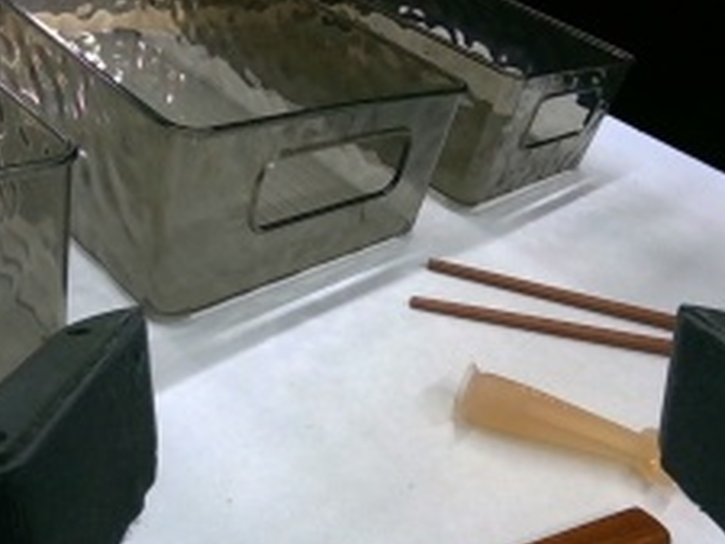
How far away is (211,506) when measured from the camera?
0.634 feet

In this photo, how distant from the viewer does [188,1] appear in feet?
1.395

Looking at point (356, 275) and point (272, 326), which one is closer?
point (272, 326)

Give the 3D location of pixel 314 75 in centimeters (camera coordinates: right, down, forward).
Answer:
(-2.5, -10.2, 36.9)

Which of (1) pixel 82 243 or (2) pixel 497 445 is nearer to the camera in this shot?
(2) pixel 497 445

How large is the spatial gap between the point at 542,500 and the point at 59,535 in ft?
0.622

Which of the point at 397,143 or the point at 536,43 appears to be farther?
the point at 536,43

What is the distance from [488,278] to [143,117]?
176mm

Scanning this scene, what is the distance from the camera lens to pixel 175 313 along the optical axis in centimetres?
24.9

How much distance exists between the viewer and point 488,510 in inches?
8.57

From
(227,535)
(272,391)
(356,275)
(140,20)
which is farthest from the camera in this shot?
(140,20)

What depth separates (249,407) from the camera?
22.7 centimetres

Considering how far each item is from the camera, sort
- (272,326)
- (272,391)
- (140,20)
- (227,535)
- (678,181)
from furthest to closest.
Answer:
(678,181)
(140,20)
(272,326)
(272,391)
(227,535)

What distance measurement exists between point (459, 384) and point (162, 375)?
4.28 inches

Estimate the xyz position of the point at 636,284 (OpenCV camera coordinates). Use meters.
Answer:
(0.143, 0.007, 0.367)

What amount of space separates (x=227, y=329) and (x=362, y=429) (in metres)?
0.063

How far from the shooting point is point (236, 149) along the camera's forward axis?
0.222 m

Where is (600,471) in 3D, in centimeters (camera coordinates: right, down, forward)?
(8.4, 7.1, 24.5)

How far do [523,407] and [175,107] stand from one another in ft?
0.840

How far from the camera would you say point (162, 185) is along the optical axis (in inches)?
8.58

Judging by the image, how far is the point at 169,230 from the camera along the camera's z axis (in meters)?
0.227

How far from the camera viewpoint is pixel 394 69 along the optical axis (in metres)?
0.331

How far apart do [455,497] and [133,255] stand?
5.33 inches
